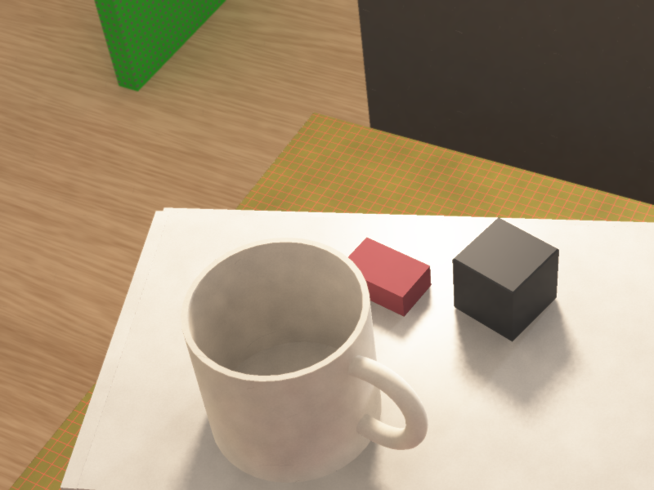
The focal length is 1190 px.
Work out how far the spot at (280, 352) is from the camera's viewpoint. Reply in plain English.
Measured from the camera, the spot at (280, 352) is 618 mm away.
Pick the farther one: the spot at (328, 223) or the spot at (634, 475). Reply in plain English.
Comparing the spot at (328, 223) with the spot at (634, 475), the object at greater depth is the spot at (328, 223).
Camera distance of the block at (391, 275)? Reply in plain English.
The distance between the lens and the block at (391, 275) is 632 mm.
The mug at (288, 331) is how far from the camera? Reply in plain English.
From where the picture was taken, the mug at (288, 331) is about 616 mm away.
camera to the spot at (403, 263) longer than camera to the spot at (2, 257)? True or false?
False
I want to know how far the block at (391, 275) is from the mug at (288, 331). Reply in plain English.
The vector from the block at (391, 275) to the mug at (288, 331) has a length of 64 mm.
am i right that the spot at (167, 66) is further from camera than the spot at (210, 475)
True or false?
True
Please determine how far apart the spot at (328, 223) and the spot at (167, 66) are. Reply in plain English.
The distance separating the spot at (328, 223) and the spot at (167, 66) is roughly 2422 mm.
